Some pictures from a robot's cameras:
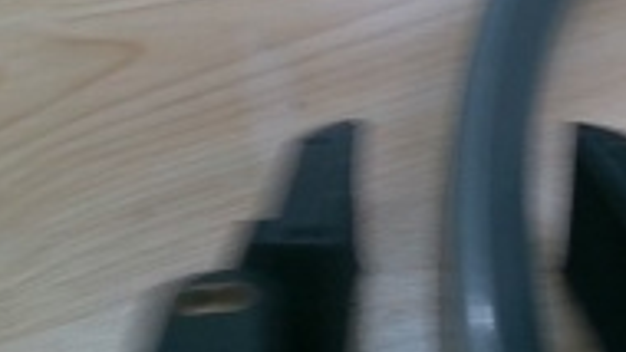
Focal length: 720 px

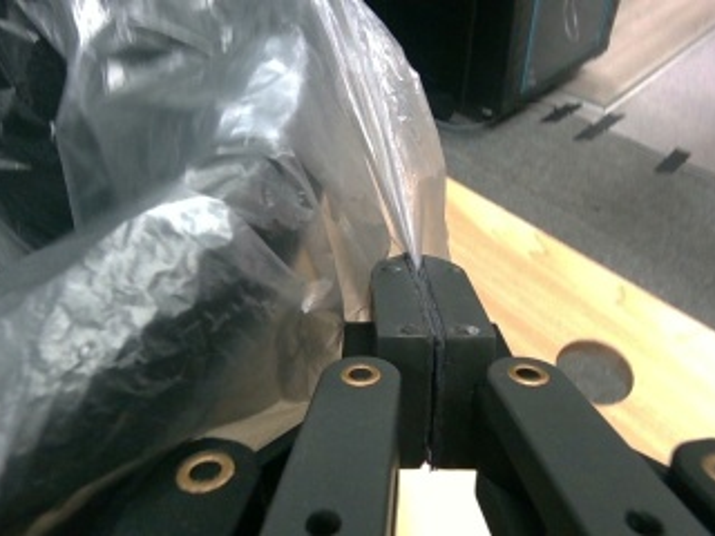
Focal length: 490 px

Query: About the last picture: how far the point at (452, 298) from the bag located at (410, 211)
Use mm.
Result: 30
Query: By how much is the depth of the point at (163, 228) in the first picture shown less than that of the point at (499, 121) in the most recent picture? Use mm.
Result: 1542
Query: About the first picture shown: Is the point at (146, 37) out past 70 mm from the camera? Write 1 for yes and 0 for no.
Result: 1
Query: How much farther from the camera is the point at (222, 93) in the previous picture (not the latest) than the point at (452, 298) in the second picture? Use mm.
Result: 41
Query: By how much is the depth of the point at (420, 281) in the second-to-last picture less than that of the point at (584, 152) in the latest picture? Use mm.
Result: 1398
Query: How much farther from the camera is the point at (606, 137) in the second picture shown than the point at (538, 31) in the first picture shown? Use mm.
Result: 1454
